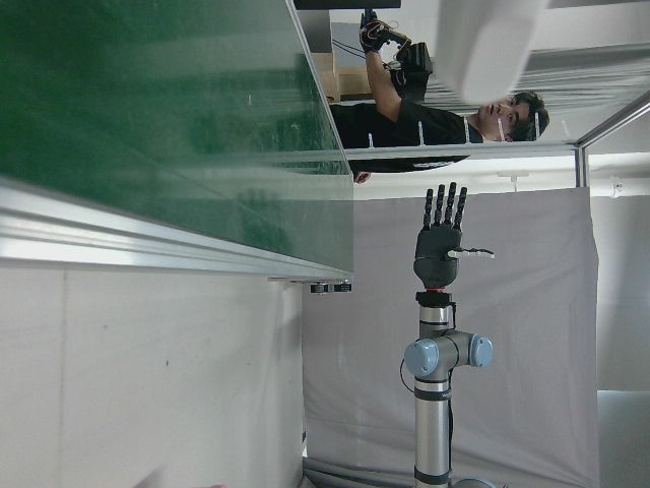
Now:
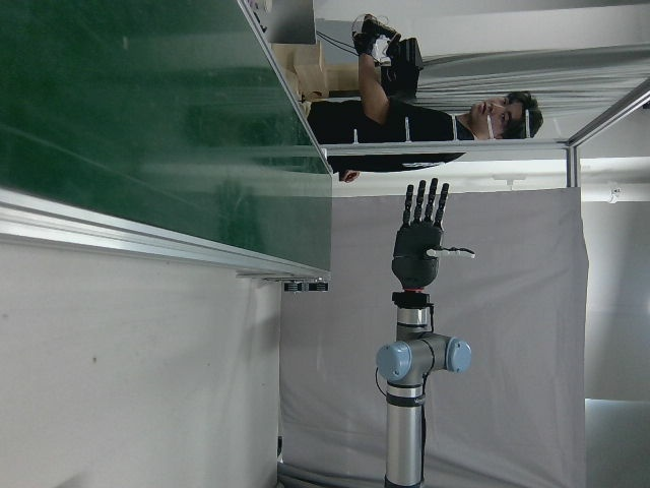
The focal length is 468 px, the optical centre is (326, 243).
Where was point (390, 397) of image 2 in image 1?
[418, 391]
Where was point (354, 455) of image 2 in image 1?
[377, 449]
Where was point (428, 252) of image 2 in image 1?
[449, 253]
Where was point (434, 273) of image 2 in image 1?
[455, 274]
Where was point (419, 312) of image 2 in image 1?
[442, 311]
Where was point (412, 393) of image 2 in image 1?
[440, 388]
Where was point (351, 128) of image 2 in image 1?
[366, 132]
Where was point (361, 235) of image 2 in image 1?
[378, 236]
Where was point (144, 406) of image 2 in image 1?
[203, 404]
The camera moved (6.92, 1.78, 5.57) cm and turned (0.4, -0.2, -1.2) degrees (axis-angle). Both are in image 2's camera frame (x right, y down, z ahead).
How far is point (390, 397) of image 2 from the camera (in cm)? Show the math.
In image 1: (418, 391)
Lens distortion: small
Corrected for the turn = (418, 391) rotated by (-0.4, 0.2, 1.2) degrees = (417, 397)
Parallax in x = 417 − 390 = 27 px
Pixels from centre = 417 − 326 = 91 px
Depth = (focal length × move right − pixels from centre × move ahead) ÷ parallax = (468 × 6.92 − 91 × 5.57) ÷ 27 = (3238.56 − 506.87) ÷ 27 = 2731.69 ÷ 27 = 101.2 cm
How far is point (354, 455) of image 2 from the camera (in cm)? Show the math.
In image 1: (377, 449)
Lens distortion: small
Corrected for the turn = (377, 449) rotated by (-0.4, 0.2, 1.2) degrees = (374, 454)
Parallax in x = 374 − 354 = 20 px
Pixels from centre = 374 − 326 = 48 px
Depth = (focal length × move right − pixels from centre × move ahead) ÷ parallax = (468 × 6.92 − 48 × 5.57) ÷ 20 = (3238.56 − 267.36) ÷ 20 = 2971.2 ÷ 20 = 148.6 cm
